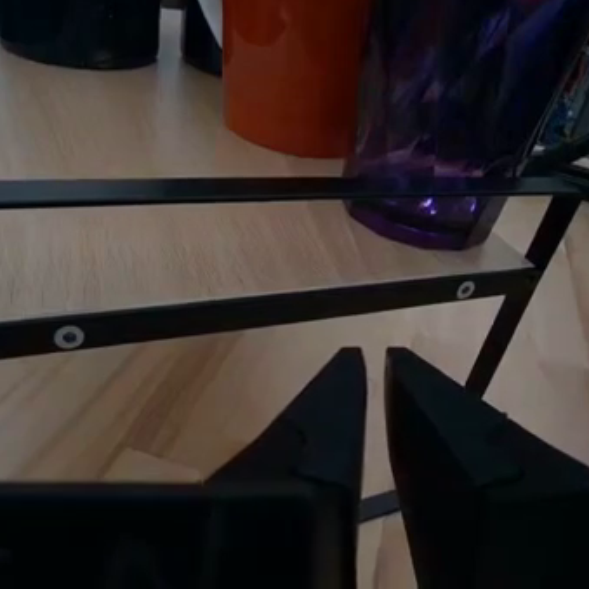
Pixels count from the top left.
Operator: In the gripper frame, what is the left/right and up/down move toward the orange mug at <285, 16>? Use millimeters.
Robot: 30 millimeters to the left and 81 millimeters up
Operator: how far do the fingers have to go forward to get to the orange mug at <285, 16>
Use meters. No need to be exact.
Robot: around 0.17 meters
